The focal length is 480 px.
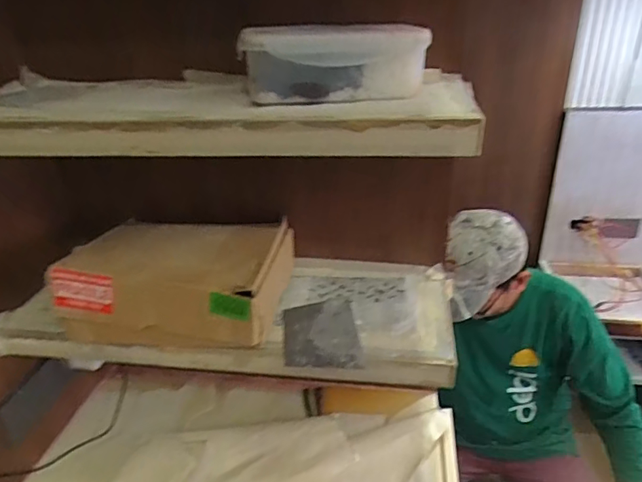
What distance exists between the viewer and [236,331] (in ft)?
1.900

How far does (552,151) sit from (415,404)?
2.015 m

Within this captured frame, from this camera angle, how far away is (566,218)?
1.620m

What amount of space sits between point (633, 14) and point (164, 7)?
199.1 cm

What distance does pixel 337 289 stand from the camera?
71.2 centimetres

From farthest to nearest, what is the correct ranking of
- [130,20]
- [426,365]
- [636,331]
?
[636,331]
[130,20]
[426,365]

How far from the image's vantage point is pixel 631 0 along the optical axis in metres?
1.939

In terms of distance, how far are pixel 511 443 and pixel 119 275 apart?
1.134 m

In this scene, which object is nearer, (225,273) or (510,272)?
(225,273)

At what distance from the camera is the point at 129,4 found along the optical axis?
0.624m

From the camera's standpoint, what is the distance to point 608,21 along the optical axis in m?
2.023

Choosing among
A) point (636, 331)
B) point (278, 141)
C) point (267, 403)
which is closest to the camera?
point (278, 141)

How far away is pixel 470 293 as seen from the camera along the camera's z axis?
1003mm

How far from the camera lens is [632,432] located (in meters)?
1.072

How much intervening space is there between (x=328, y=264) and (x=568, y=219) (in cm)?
120.6

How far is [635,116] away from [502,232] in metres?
0.905

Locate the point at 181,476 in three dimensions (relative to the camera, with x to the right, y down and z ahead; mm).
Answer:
(-197, 332, 675)

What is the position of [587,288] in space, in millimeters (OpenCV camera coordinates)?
(880, 157, 1582)

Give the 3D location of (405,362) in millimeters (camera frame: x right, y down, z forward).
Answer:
(102, 145, 573)

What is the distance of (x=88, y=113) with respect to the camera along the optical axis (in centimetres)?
52.8

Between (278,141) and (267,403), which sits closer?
(278,141)

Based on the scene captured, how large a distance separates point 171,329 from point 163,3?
0.414 meters

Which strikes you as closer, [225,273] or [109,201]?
[225,273]
